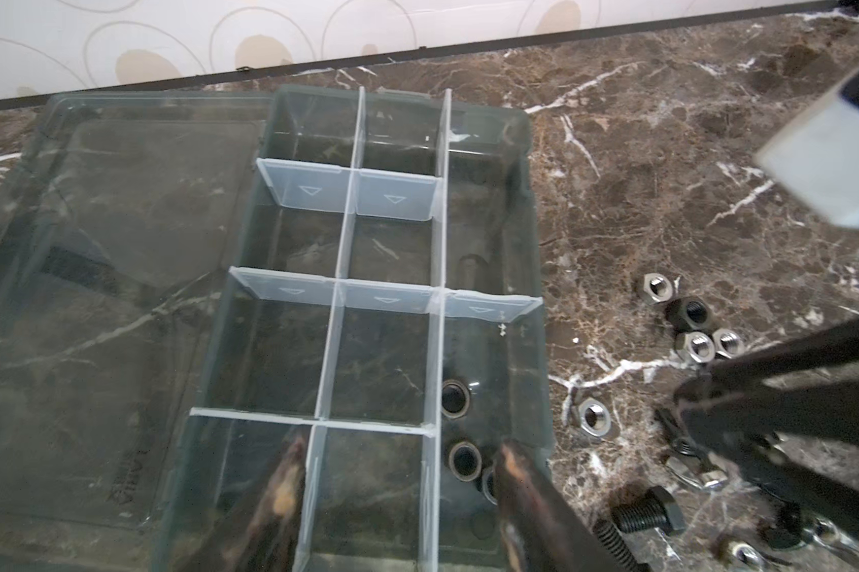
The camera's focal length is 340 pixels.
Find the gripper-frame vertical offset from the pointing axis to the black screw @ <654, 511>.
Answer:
Just 12.8 centimeters down.
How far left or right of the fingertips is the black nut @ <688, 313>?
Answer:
Around 22.4 centimeters to the right.
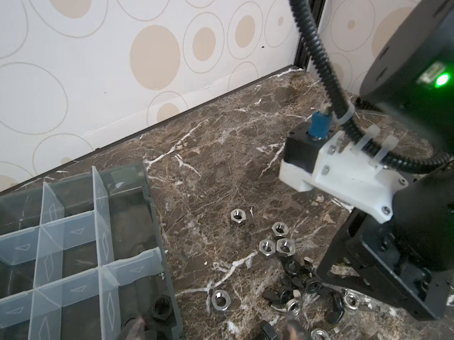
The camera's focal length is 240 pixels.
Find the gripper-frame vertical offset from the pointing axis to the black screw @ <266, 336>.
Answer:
Just 13.9 centimeters down.
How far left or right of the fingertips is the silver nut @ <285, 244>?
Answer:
Around 9.6 centimeters to the right.
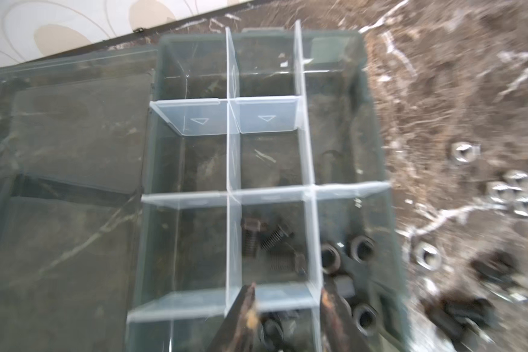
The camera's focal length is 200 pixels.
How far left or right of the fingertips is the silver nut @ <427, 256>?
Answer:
Around 13.5 centimeters to the right.
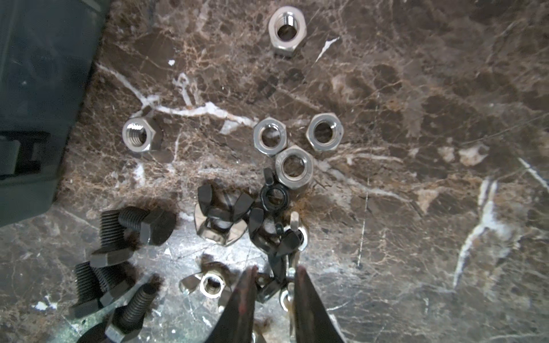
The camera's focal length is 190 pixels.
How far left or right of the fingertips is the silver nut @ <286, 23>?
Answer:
Around 0.7 centimeters to the right.
